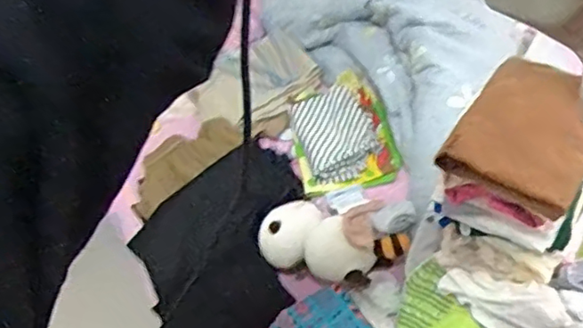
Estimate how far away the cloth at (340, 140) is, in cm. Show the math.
Opposite edges: (315, 93), (354, 182)
Real size ≈ 22.1 cm
Size in pixels = sqrt((354 - 315)^2 + (182 - 93)^2) = 97 px
Focal length ≈ 590 px
Distance = focal length * real size / size in pixels = 590 * 22.1 / 97 = 134.4 cm
